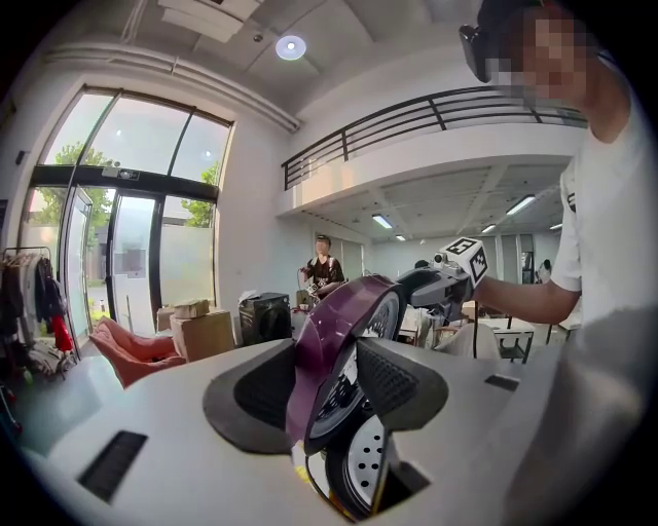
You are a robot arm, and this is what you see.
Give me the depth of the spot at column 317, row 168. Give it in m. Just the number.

2.71

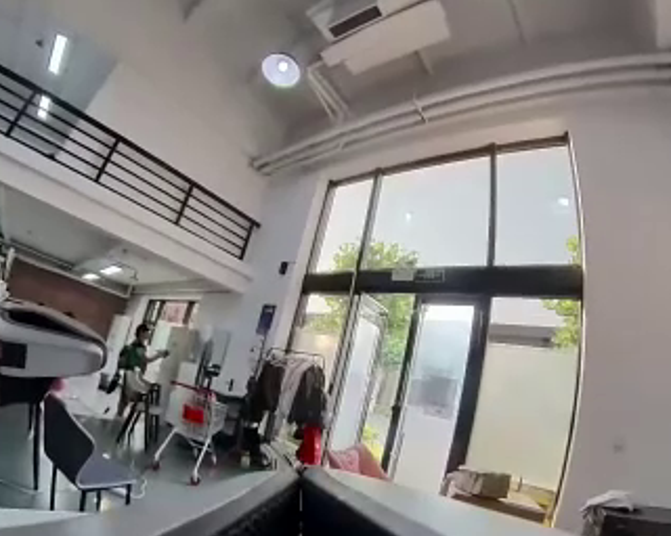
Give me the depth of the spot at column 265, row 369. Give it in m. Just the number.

3.84

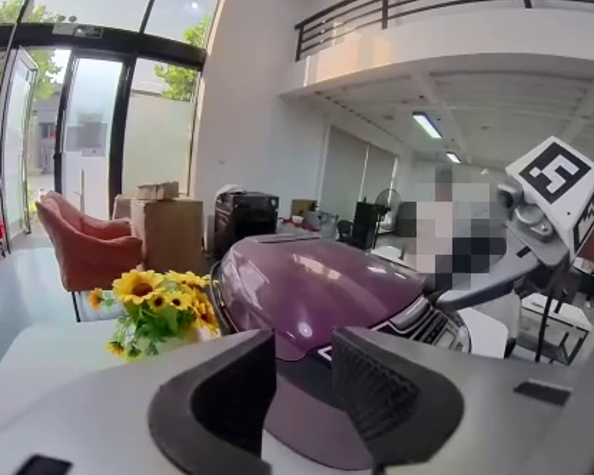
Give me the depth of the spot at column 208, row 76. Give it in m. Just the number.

2.26

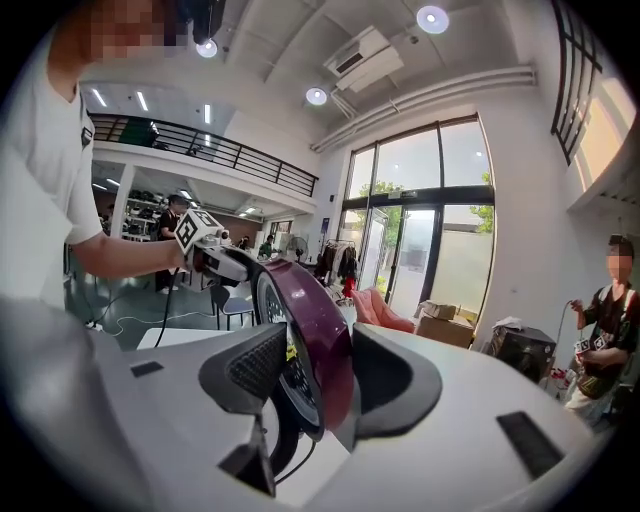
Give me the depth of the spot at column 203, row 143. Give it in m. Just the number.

3.03

